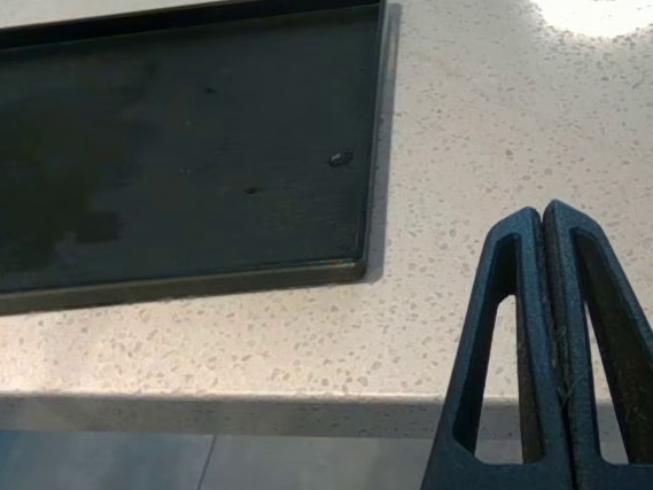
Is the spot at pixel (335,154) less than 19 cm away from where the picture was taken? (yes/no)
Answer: No.
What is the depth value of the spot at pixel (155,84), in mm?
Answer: 486
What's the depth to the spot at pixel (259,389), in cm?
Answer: 31.6
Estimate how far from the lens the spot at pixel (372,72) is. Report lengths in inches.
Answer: 17.3
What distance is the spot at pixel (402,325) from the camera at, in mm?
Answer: 321
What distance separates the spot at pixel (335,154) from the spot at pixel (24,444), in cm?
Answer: 109.0
